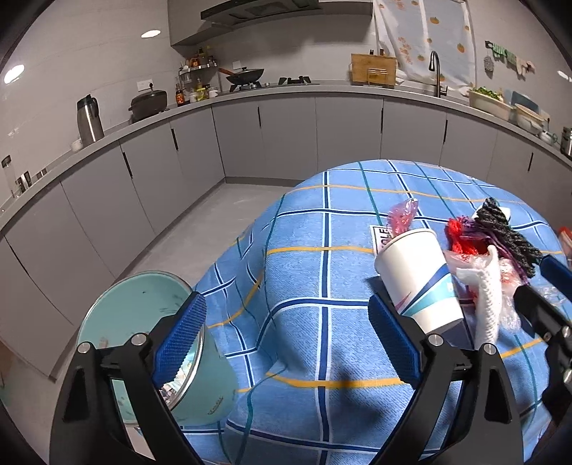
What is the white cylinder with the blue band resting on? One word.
Tablecloth
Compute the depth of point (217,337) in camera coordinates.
The depth at point (217,337) is 429 millimetres.
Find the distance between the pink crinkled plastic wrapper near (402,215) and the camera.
The photo places the pink crinkled plastic wrapper near (402,215) at a depth of 274 millimetres.
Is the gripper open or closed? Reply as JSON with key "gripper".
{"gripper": "open"}
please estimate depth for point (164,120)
By my estimate, point (164,120) is 1094 millimetres from the camera.
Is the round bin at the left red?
No, the round bin at the left is pale green.
